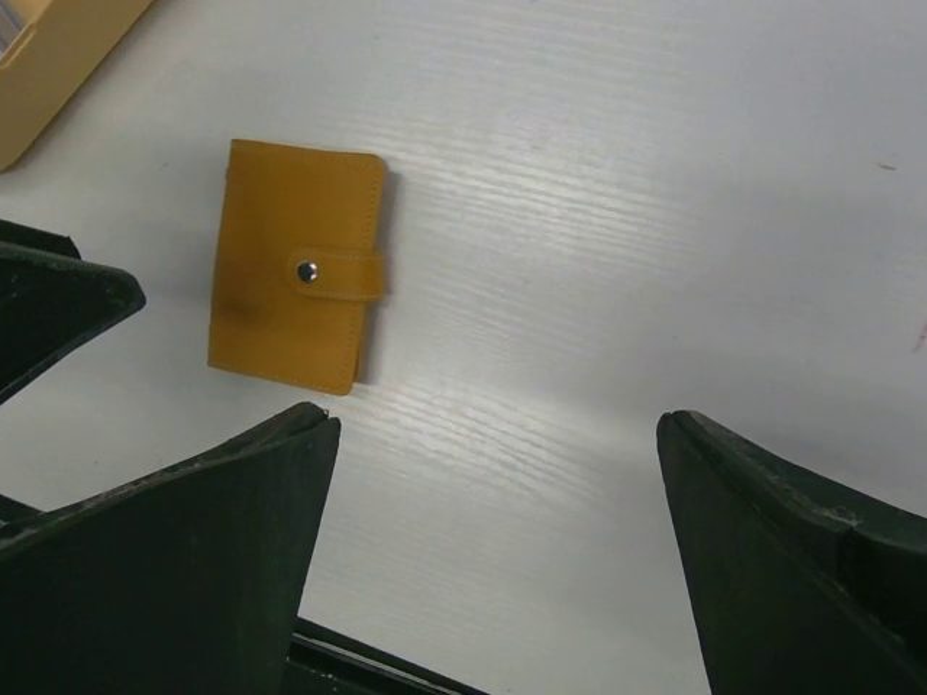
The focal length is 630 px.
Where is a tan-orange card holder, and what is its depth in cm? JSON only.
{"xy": [299, 259], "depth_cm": 27.0}
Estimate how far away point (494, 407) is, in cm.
27.8
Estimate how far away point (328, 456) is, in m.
0.146
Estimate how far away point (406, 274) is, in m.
0.282
